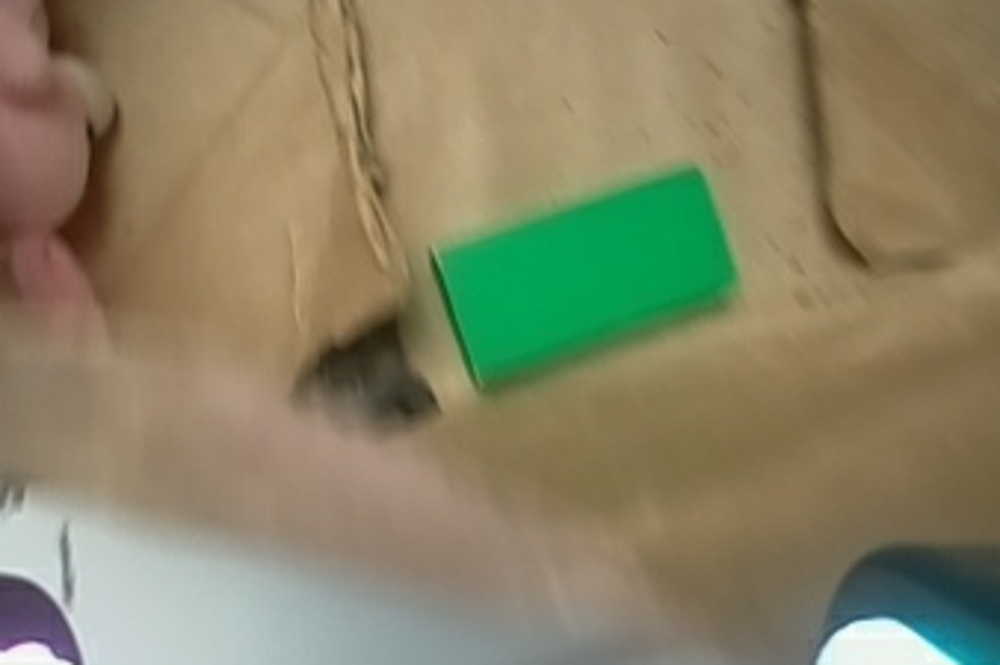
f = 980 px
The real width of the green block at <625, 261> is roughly 3.0 cm.
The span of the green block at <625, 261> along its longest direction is 6.2 cm.
